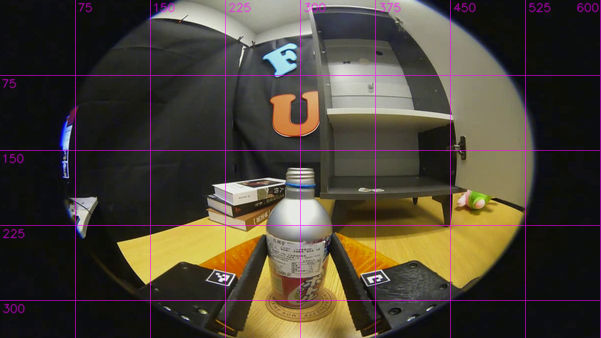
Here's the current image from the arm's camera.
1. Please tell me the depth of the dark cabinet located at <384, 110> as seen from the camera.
about 280mm
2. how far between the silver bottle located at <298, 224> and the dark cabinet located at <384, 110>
about 306mm
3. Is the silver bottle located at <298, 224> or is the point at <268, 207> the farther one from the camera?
the point at <268, 207>
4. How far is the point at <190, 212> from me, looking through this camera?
about 661mm
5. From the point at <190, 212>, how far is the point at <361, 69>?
about 1117mm
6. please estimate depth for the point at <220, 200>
about 447mm
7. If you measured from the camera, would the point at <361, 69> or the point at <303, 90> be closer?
the point at <361, 69>
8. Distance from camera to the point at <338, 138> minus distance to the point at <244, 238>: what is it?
about 193mm
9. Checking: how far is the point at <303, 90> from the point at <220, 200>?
about 733mm
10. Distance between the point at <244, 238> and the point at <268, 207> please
about 165mm
